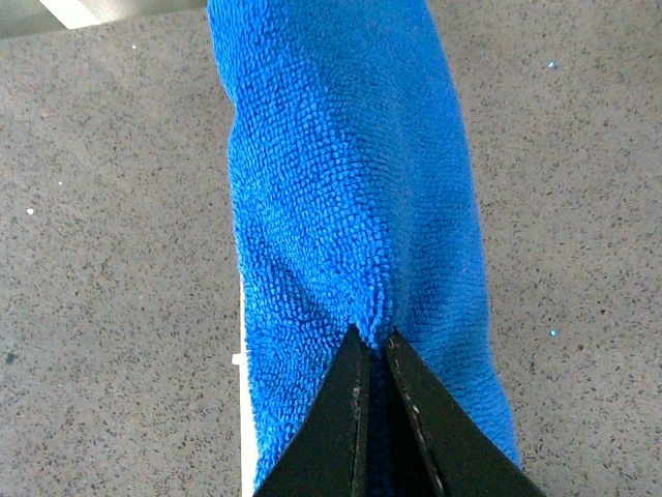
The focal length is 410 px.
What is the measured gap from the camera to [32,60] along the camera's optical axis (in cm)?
36.5

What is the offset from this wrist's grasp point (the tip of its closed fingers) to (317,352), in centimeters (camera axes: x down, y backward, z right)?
(0.3, -0.1, -1.2)

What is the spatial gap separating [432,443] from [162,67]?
368 mm

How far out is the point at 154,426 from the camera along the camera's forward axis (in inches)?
10.22

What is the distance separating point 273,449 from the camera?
0.10m

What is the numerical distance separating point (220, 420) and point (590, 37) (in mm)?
367

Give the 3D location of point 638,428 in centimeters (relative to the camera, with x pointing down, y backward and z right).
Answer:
(9.5, -22.5, 16.9)

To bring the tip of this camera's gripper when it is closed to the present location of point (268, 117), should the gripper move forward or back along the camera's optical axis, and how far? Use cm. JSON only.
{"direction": "forward", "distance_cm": 2.1}

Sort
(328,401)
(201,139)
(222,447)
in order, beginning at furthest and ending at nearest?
(201,139) → (222,447) → (328,401)

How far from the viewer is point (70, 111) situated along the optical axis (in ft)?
1.12

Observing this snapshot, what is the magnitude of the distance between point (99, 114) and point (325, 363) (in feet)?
1.10

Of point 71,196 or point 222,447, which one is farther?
point 71,196

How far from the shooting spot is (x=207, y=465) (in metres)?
0.25

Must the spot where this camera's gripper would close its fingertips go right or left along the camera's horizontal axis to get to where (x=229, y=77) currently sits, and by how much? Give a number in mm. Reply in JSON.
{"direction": "left", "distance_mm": 41}

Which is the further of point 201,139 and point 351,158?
point 201,139

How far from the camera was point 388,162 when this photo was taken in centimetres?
11.9

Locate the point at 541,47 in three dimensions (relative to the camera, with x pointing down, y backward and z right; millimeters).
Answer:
(-153, -300, 154)

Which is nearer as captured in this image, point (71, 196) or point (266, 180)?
point (266, 180)

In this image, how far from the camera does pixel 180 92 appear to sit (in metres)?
0.33

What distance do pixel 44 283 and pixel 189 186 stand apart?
0.13 metres

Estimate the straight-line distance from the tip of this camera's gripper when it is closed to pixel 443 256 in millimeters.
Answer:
47

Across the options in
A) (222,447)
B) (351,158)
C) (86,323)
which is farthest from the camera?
(86,323)

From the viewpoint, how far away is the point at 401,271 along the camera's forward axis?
0.11 metres

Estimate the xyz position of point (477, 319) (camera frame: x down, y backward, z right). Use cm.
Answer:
(2.1, -13.4, 4.8)

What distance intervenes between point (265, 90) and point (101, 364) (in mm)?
238

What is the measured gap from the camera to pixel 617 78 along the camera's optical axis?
0.934 ft

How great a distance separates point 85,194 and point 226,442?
0.706 ft
